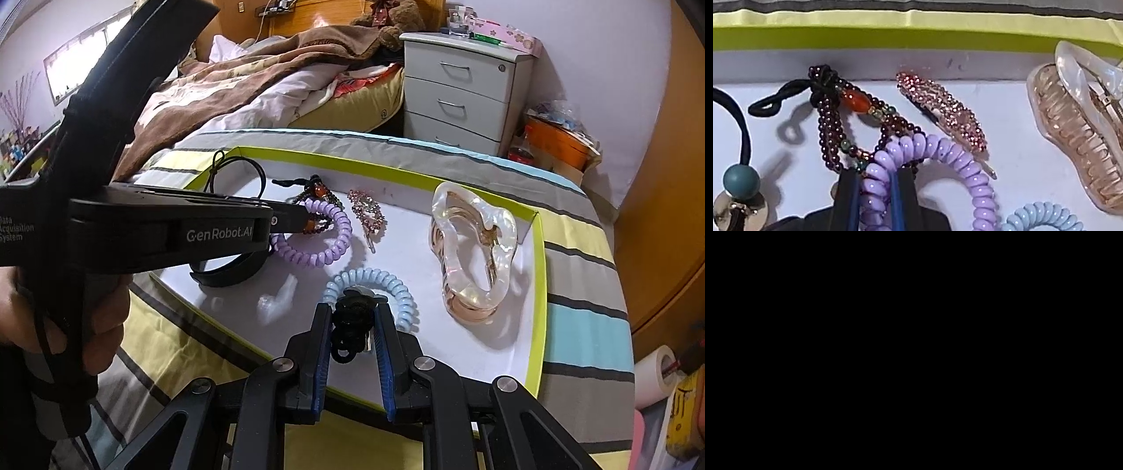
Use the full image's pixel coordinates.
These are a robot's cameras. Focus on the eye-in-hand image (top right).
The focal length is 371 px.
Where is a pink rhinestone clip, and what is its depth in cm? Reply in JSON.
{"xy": [942, 106], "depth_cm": 16.6}
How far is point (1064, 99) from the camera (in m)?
0.15
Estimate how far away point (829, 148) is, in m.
0.14
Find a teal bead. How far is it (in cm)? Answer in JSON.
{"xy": [741, 182], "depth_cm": 11.9}
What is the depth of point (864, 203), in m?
0.12
